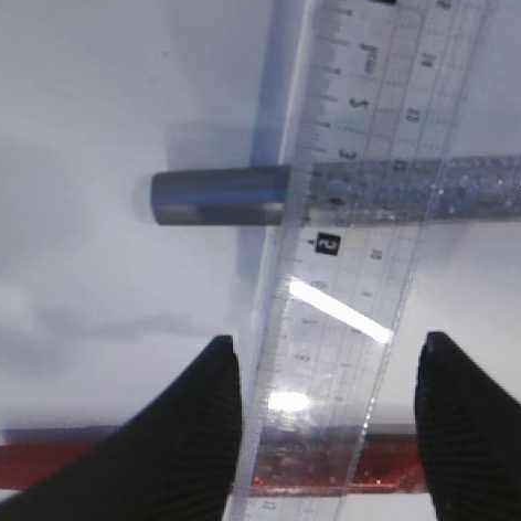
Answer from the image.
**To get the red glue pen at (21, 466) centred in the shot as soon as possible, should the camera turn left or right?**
left

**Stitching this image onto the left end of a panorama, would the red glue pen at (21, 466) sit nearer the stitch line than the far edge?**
no

